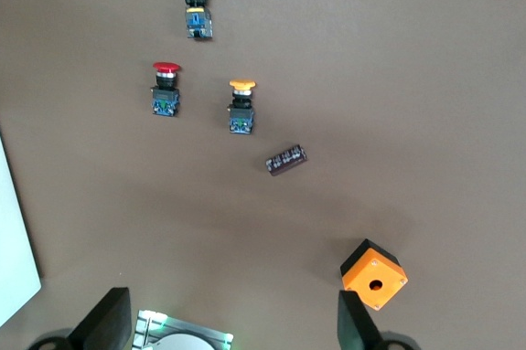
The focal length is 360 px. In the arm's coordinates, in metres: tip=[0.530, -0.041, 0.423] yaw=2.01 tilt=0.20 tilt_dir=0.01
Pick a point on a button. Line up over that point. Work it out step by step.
Button: pixel (196, 5)
Spot straight below the gripper: (273, 130)
Gap right in the picture: about -0.106 m
Gap up in the picture: about 0.183 m
Picture right, in the arm's axes = (cos(yaw), sin(yaw)) = (cos(2.01), sin(2.01)) = (-0.425, 0.905)
Picture up, in the arm's axes = (-sin(yaw), cos(yaw)) = (-0.905, -0.425)
Move = gap right * picture right + gap up * picture up = -0.106 * (-0.425, 0.905) + 0.183 * (-0.905, -0.425) = (-0.121, -0.174) m
New position = tip + move = (0.530, -0.041) + (-0.121, -0.174) = (0.409, -0.215) m
Length of the move = sqrt((-0.121)^2 + (-0.174)^2) = 0.212 m
Lined up before the move (within 0.02 m)? 0.212 >= 0.02, so no
